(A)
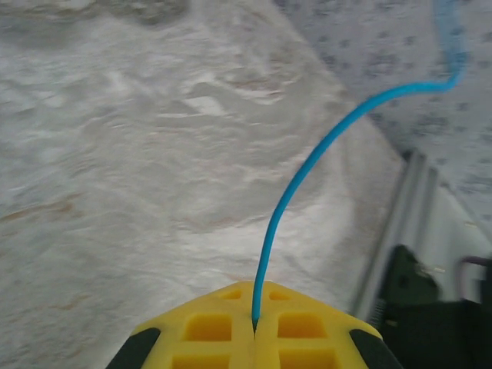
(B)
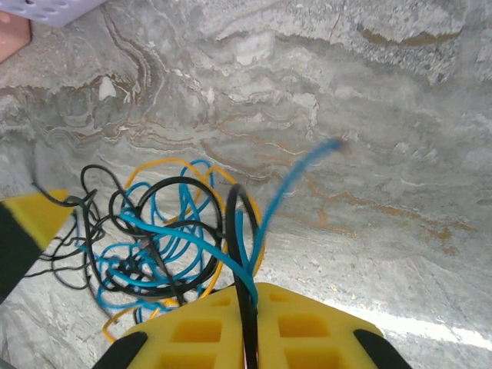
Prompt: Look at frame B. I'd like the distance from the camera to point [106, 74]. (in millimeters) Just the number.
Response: 232

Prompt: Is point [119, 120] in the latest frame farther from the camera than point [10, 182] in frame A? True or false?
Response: true

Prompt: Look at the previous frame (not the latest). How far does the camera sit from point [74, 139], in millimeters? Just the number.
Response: 178

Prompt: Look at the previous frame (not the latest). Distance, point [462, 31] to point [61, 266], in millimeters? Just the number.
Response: 479

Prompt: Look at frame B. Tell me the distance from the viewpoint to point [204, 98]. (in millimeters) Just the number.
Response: 183

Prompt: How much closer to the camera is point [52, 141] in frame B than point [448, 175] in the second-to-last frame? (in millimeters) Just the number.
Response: 184

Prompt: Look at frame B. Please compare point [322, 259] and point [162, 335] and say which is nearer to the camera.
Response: point [162, 335]

